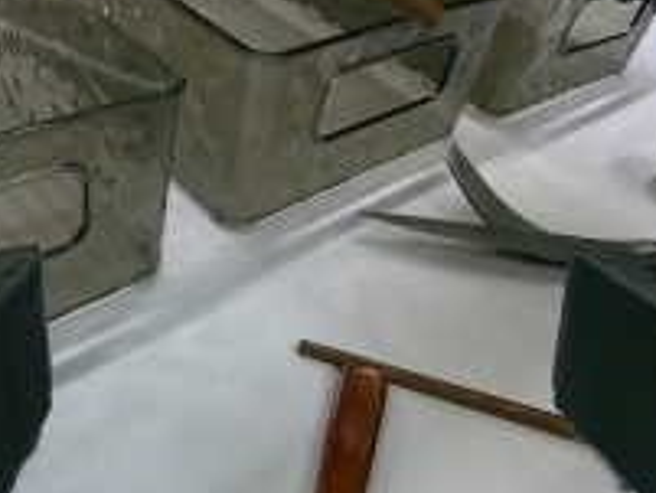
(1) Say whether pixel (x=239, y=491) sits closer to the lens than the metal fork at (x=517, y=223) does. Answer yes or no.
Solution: Yes.
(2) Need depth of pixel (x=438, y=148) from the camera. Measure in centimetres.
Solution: 35.4 cm.
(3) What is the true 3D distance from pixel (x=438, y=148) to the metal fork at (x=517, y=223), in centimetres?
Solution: 6.4 cm.
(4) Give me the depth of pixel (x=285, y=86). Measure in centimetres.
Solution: 23.9 cm.
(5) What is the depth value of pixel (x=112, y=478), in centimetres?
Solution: 18.8 cm.
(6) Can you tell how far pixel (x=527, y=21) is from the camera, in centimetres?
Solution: 34.9 cm.
